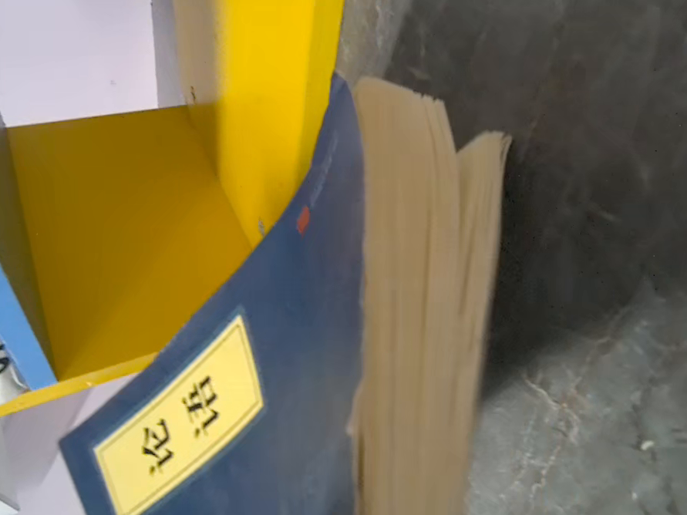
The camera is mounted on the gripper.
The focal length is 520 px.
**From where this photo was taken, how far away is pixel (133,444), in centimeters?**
18.6 centimeters

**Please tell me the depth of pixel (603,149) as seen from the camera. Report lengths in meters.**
0.110 meters

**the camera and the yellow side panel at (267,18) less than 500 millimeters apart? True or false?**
true

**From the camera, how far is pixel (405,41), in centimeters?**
16.5 centimeters

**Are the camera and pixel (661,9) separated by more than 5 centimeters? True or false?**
true

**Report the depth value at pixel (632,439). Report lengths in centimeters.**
11.7 centimeters

